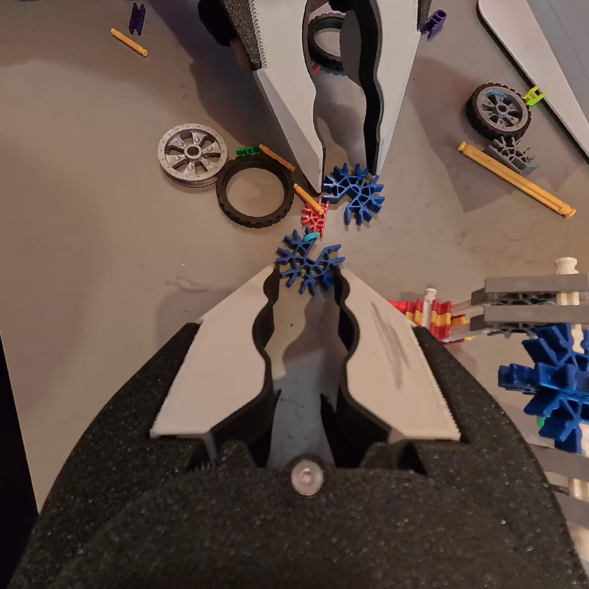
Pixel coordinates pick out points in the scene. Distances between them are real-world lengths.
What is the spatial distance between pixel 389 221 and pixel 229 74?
14.3 centimetres

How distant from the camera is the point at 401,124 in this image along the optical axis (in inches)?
7.40

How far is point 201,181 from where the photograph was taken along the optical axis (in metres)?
0.162

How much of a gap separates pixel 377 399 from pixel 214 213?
0.136m

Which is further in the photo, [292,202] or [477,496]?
[292,202]

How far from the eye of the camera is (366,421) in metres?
0.067

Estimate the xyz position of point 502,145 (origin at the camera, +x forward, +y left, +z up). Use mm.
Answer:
(181, -141, 100)

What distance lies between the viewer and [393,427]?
0.062 meters

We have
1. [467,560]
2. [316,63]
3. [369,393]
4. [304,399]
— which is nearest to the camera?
[467,560]

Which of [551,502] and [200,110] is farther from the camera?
[200,110]

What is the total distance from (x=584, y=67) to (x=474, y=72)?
73 mm

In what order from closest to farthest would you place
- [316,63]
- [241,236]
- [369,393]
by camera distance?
1. [369,393]
2. [241,236]
3. [316,63]

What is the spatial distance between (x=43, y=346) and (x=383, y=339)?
157 mm

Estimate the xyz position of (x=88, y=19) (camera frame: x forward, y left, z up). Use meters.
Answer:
(0.190, 0.130, 0.176)

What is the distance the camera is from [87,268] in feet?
0.495

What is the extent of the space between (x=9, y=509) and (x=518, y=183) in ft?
1.064

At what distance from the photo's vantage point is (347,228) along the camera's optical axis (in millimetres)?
166

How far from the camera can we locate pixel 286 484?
0.050 metres

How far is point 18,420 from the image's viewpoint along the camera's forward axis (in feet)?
0.432

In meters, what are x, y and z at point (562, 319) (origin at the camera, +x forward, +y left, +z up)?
(0.083, -0.086, -0.008)

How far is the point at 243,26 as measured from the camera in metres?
0.111

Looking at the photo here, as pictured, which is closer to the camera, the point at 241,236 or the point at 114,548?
the point at 114,548

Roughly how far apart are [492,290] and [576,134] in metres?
0.195
